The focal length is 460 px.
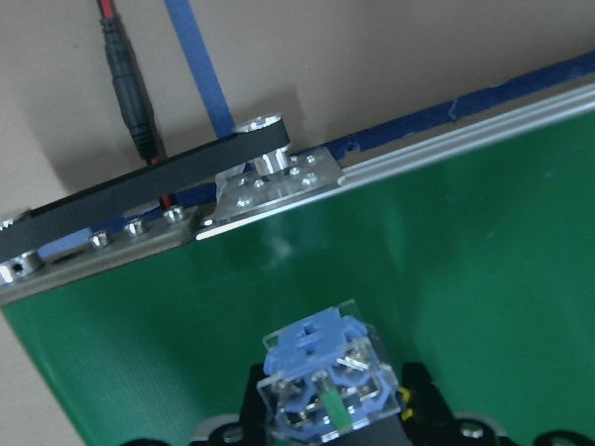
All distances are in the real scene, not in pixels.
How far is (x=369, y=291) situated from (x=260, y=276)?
0.134 ft

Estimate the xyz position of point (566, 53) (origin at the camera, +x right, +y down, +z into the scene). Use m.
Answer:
(0.128, -0.081, 0.217)

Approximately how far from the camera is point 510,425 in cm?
19.3

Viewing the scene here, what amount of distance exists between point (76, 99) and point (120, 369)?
0.399 ft

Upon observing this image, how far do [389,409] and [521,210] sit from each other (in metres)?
0.09

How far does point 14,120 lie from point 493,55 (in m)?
0.22

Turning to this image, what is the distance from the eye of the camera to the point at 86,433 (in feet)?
0.60

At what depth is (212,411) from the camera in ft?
0.60

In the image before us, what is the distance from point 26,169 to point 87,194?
0.07m

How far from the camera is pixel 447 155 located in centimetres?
15.6

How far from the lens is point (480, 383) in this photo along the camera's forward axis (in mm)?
185

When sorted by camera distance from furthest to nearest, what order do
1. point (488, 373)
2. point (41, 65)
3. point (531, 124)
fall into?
point (41, 65)
point (488, 373)
point (531, 124)

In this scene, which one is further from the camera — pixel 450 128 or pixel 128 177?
pixel 450 128

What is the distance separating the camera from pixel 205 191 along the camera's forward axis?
218 millimetres

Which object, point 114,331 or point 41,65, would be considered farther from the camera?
point 41,65

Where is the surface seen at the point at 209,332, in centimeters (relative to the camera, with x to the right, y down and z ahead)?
(-3.3, 4.1, 17.1)

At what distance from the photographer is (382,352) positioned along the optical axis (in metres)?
0.14

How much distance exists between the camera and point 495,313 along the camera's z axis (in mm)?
176

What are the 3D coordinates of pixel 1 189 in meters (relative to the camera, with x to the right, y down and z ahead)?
(-0.142, -0.016, 0.221)

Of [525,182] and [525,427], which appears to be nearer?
[525,182]

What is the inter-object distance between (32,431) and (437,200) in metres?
0.27

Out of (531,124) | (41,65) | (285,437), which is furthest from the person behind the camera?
(41,65)

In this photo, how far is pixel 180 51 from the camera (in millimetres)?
206
